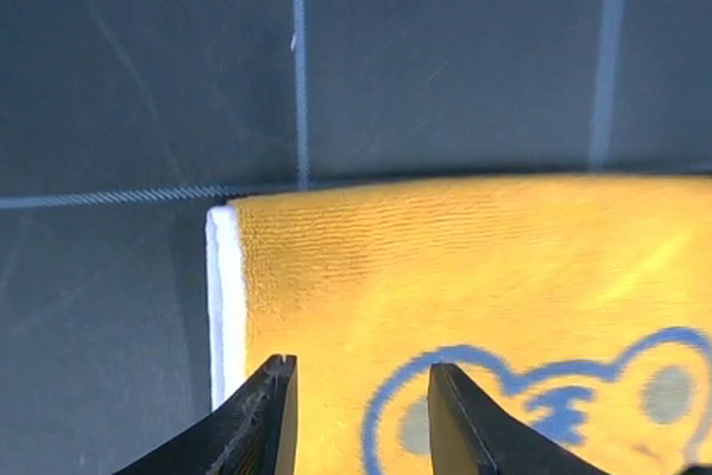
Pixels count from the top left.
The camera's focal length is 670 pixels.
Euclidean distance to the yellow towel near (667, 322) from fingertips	0.156 meters
